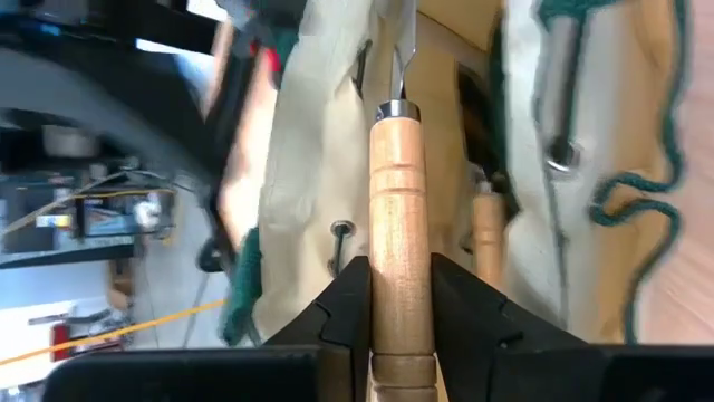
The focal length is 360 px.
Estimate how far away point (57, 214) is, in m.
3.880
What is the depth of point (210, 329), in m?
3.137
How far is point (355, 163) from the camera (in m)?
0.152
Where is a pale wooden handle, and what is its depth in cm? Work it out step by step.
Position in the image: (403, 329)
Edge pixels: (370, 261), (428, 258)
Span in pixels = √((428 - 370)² + (261 - 258)²) = 58 px
Actual span ≈ 1.5 cm
Depth = focal length × actual span / span in pixels = 360 × 1.5 / 58 = 9.3 cm
